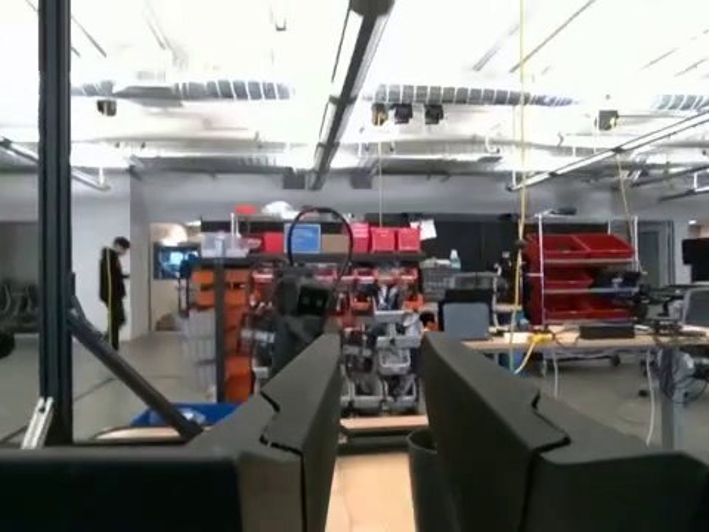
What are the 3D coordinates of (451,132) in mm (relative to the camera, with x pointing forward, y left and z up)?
(4864, -965, 1344)

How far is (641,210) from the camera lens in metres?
5.321

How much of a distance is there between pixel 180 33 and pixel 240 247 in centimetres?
191.4

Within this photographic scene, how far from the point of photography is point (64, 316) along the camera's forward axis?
0.688 m

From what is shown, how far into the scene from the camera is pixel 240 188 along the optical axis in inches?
202.64

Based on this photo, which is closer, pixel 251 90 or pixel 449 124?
pixel 251 90

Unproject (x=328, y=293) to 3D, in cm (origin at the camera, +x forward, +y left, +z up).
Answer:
(64.3, 3.6, -3.7)

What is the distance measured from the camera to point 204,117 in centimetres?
460.1

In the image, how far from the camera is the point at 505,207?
17.229 ft

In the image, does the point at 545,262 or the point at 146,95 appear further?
the point at 545,262

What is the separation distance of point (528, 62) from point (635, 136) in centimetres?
178.5

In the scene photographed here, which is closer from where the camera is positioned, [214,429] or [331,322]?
[214,429]

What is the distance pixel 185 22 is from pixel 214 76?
18.32 inches

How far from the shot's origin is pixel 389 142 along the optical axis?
4839 mm

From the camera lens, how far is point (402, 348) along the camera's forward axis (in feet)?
7.656

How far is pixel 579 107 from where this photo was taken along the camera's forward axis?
14.891 feet

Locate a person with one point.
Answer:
(115,293)

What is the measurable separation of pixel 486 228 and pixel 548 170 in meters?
0.903
